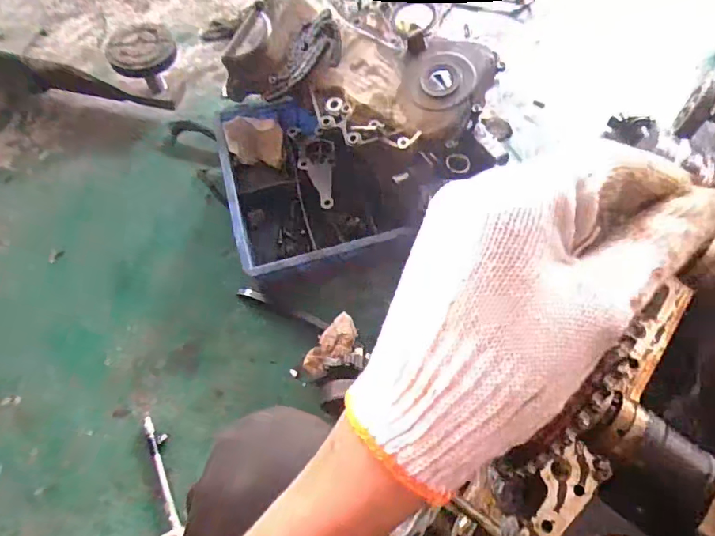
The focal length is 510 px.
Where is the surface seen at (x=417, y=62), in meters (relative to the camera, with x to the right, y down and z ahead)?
(0.092, -0.318, 0.782)

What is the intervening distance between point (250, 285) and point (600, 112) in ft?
2.651

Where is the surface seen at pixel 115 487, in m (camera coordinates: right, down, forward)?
(-0.352, 0.319, 0.737)

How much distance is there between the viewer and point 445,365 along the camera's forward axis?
0.154 metres

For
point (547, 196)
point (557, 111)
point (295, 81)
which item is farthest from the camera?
point (557, 111)

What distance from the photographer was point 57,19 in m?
1.236

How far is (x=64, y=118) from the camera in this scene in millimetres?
1114

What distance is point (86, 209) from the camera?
1037mm

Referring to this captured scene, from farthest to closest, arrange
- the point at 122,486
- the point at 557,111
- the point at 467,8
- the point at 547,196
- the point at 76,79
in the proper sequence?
the point at 467,8 > the point at 557,111 > the point at 76,79 > the point at 122,486 > the point at 547,196

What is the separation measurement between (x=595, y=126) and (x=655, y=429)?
98.9cm

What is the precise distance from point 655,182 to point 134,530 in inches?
31.48

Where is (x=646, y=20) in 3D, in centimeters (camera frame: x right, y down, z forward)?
(65.2, -55.8, 114.2)

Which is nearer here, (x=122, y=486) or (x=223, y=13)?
(x=122, y=486)

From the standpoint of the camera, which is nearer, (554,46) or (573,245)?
(573,245)

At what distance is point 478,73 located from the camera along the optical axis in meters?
0.756

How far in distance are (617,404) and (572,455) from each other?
0.029m

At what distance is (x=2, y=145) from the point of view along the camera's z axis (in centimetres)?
102.8

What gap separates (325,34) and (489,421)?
81.9 cm

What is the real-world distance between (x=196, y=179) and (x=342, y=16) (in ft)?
1.294

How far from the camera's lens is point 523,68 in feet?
3.684

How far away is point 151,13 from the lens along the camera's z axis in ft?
3.958

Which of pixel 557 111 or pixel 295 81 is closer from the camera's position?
pixel 295 81

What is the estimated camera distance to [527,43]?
1.153 m
